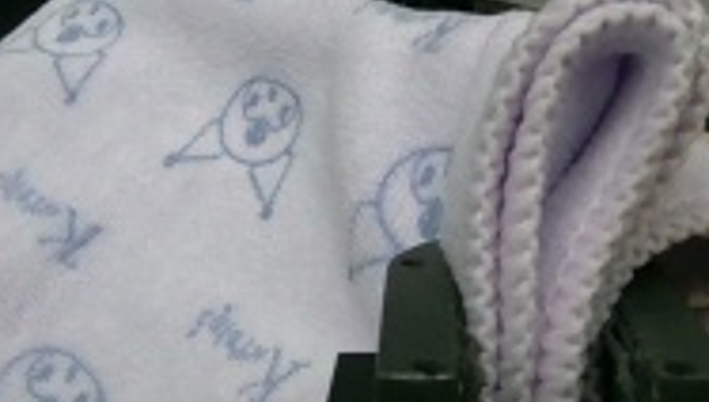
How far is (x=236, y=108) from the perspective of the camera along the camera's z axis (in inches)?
5.96

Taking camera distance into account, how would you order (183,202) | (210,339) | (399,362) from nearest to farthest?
(399,362) < (210,339) < (183,202)

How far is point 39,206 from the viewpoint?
14.8 cm

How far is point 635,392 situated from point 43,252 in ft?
0.333

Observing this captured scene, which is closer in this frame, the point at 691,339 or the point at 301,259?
the point at 691,339

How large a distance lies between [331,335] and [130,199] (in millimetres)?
51

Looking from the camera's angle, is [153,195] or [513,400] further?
[153,195]

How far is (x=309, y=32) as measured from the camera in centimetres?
15.0

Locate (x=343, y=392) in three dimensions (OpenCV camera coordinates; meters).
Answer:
(-0.001, 0.019, 0.083)

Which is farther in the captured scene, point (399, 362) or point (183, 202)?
point (183, 202)

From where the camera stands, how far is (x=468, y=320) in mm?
87

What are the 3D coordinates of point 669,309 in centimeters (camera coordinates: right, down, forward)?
(3.3, 1.1, 8.3)

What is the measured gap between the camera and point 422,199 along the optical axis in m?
0.116

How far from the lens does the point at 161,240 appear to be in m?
0.136

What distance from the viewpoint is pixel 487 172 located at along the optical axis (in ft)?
0.284

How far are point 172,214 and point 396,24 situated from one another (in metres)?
0.048

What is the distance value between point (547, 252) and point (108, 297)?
7.4 cm

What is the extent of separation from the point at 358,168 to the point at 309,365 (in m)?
0.031

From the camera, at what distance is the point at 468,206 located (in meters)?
0.089

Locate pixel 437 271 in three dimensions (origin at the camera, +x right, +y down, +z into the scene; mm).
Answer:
(10, 8, 93)

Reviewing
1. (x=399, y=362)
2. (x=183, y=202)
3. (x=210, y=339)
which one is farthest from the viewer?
(x=183, y=202)

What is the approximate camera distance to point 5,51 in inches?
7.02

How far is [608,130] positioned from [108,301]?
0.268ft
